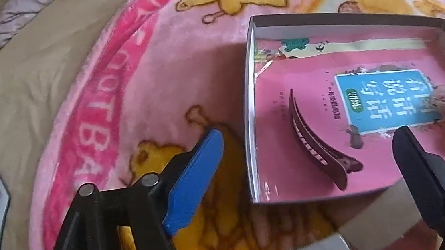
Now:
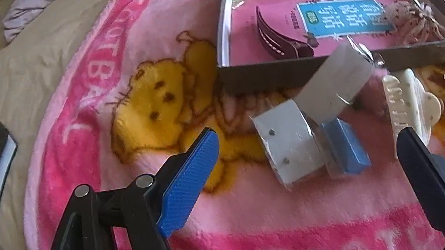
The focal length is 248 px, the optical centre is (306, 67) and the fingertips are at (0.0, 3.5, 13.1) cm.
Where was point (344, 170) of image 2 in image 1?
out of view
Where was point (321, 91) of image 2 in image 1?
[372, 225]
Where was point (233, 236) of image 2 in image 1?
out of view
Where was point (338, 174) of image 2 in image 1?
out of view
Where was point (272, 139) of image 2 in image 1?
out of view
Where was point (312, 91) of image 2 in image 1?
[363, 224]
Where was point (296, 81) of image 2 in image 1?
[342, 204]
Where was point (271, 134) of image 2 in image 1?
out of view
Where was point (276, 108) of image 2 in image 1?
[320, 243]
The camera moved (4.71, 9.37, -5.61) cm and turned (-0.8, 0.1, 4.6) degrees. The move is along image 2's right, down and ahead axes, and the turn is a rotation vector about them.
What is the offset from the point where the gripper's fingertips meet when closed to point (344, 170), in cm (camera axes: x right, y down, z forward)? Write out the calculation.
Same point in image 1: out of view, so can't triangulate
Estimated depth ≈ 16.2 cm
Right of the camera ≈ 2.7 cm
Down from the camera ≈ 7.3 cm
From the fingertips = (right, down, depth) − fingertips = (2.7, 7.3, 16.2) − (0.0, 3.5, 13.1) = (2.7, 3.8, 3.1) cm
Between the fingers? no
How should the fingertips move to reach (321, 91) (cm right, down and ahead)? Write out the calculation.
Same point in image 1: (372, 225)
Lens distortion: too large to triangulate
Estimated depth ≈ 21.4 cm
Right of the camera = (x − centre x) × depth ÷ focal length = (321 − 306) × 21.4 ÷ 248 = 1.3 cm
Down from the camera = (y − centre y) × depth ÷ focal length = (91 − 67) × 21.4 ÷ 248 = 2.1 cm
From the fingertips = (right, down, depth) − fingertips = (1.3, 2.1, 21.4) − (0.0, 3.5, 13.1) = (1.3, -1.4, 8.3) cm
Between the fingers? no
